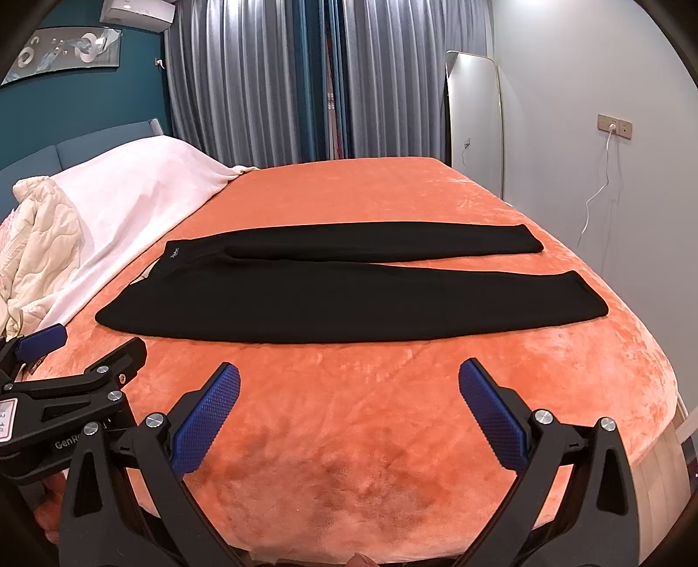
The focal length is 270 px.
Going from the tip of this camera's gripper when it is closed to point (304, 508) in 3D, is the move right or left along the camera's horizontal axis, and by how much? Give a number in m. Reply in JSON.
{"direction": "left", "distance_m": 0.037}

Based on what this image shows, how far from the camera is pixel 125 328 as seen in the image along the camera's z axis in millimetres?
363

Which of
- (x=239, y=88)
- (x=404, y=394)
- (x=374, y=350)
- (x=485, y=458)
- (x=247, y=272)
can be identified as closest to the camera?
(x=485, y=458)

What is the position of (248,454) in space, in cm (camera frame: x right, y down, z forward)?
(-9.4, 15.9, 20.8)

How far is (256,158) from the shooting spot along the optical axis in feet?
6.816

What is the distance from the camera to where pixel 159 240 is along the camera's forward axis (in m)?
0.721

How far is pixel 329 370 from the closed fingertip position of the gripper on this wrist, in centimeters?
17.3

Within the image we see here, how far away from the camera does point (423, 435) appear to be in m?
0.213

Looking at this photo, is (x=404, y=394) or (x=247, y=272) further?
(x=247, y=272)

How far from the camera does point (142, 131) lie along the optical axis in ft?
4.510

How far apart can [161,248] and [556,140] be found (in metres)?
2.109

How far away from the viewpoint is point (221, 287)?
0.423m

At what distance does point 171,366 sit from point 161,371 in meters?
0.017

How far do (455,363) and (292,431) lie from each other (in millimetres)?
188

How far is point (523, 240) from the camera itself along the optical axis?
496 mm

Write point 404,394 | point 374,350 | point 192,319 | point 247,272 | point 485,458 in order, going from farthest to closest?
point 247,272 > point 192,319 > point 374,350 > point 404,394 > point 485,458

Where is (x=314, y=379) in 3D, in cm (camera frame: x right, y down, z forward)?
(-3.7, 10.2, 28.2)

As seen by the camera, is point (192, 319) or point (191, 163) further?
point (191, 163)

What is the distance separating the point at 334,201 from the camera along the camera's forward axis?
2.712 ft

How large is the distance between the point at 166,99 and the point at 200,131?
1.922 feet

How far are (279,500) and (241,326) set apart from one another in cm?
23.7

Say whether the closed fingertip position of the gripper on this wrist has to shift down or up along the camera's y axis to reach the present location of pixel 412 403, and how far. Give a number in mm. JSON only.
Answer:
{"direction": "down", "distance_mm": 79}

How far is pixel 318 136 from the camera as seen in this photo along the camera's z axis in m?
1.943

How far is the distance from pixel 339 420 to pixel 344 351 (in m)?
0.091

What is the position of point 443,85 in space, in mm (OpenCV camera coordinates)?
(764, -1622, 1653)

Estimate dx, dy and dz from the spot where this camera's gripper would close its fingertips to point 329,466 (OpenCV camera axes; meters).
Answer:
(-0.018, 0.120, 0.069)

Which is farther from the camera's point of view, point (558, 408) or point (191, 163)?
point (191, 163)
